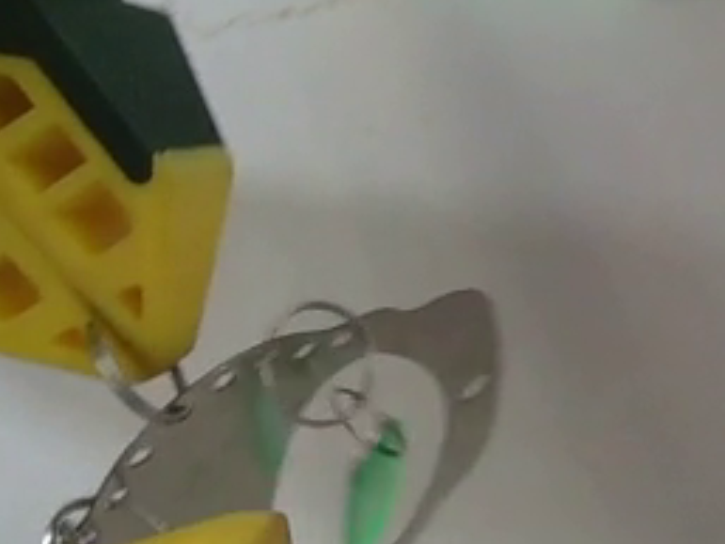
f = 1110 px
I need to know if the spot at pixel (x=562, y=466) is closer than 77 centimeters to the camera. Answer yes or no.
Yes.
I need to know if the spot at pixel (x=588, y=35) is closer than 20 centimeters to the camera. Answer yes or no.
No.
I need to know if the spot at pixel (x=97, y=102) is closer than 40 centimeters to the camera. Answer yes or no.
Yes.
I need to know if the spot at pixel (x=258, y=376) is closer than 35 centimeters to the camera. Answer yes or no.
Yes.
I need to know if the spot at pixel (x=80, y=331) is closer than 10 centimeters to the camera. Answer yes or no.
No.
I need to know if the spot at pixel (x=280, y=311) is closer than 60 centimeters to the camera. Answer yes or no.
Yes.
